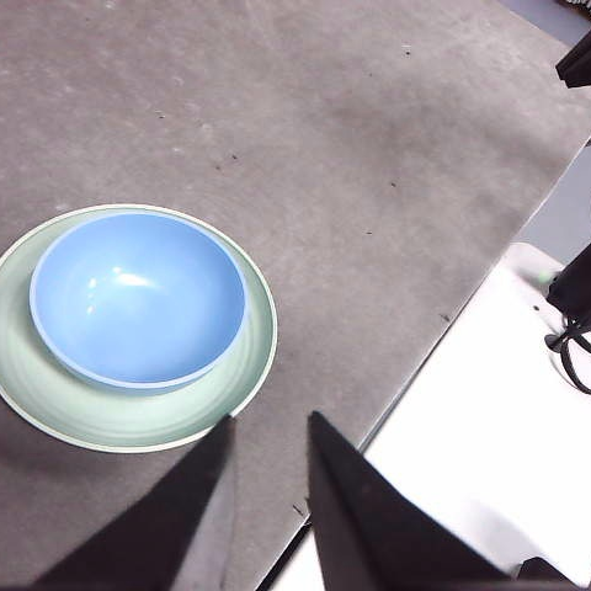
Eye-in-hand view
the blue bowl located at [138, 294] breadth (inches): 5.6
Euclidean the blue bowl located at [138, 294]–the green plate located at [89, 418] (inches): 4.0
